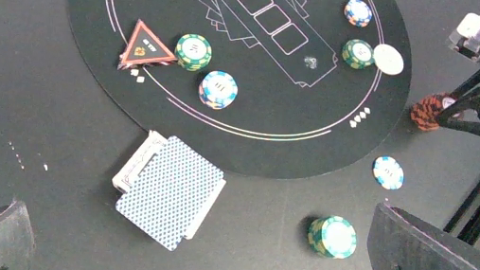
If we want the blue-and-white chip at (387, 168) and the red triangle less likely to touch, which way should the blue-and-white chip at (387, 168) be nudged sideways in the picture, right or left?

Right.

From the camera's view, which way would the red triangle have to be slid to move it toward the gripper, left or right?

Right.

